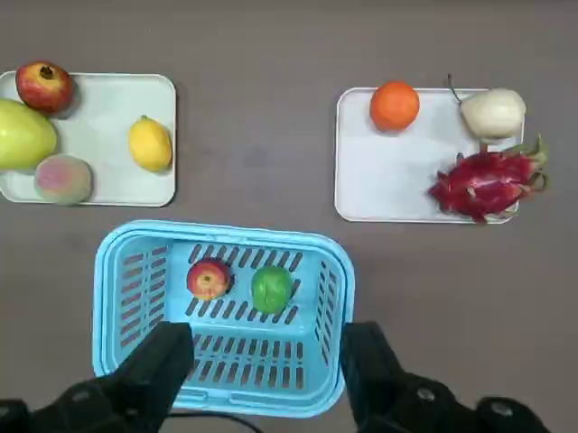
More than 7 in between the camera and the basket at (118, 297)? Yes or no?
Yes.
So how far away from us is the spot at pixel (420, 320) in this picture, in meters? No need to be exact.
I'd estimate 0.60 m.
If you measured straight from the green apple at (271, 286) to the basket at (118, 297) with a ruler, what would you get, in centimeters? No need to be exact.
Close to 21 cm.
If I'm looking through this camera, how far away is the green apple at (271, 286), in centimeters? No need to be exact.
About 53 cm from the camera.
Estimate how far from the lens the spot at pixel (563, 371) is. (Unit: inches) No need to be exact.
Looks like 24 in.
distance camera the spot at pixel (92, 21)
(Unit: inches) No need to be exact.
The spot at pixel (92, 21) sits about 23 in away.
